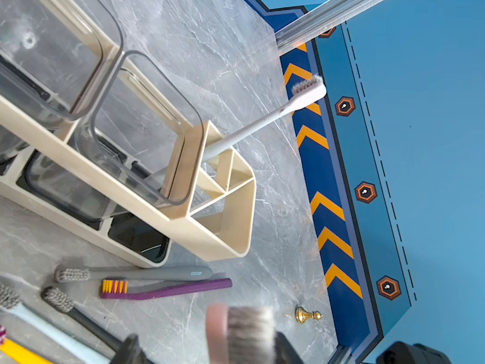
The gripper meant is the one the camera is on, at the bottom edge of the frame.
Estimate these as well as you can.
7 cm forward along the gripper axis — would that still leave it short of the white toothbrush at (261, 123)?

yes

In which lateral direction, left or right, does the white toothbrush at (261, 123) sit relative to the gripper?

Looks like right.

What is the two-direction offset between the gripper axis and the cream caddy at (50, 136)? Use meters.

Move 0.076 m to the left and 0.041 m up.

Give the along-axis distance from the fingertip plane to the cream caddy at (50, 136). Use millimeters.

76 mm forward.

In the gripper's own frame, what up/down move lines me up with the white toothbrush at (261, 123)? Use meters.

Go 0.024 m up.

